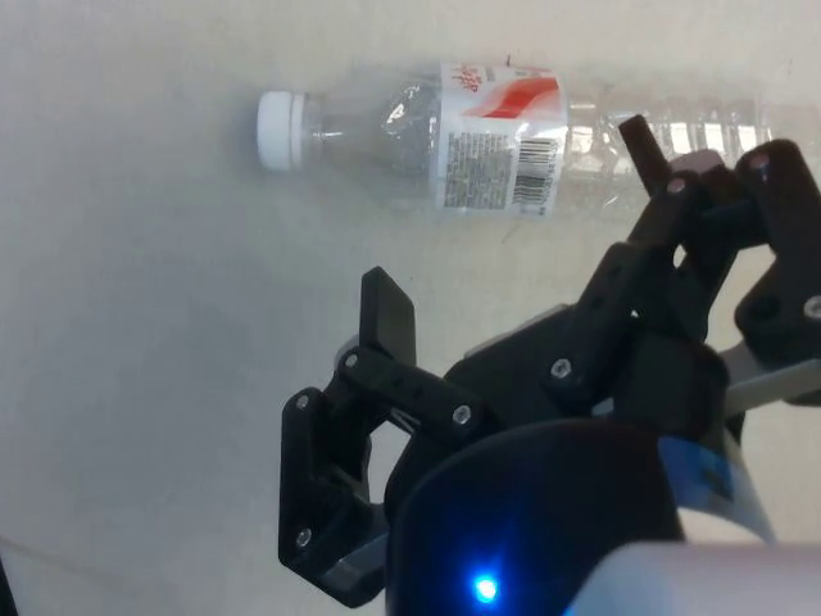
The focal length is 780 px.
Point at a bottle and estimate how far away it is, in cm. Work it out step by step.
Pixel: (449, 137)
Edge pixels: (534, 215), (542, 69)
Span in the image = √((542 - 534)² + (215 - 69)²) = 146 px
Actual span ≈ 5.8 cm
Distance = focal length · actual span / span in the image = 780 · 5.8 / 146 = 31.0 cm
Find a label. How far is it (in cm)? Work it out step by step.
Pixel: (503, 128)
Edge pixels: (497, 212), (506, 67)
Span in the image = √((506 - 497)² + (212 - 67)²) = 145 px
Actual span ≈ 5.7 cm
Distance = focal length · actual span / span in the image = 780 · 5.7 / 145 = 30.7 cm
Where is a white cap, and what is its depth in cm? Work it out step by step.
Pixel: (277, 116)
Edge pixels: (278, 169), (281, 91)
Span in the image = √((281 - 278)² + (169 - 91)²) = 78 px
Actual span ≈ 3.1 cm
Distance = focal length · actual span / span in the image = 780 · 3.1 / 78 = 31.0 cm
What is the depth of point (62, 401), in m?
0.445
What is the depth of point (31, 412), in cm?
45.0
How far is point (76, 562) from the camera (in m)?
0.524
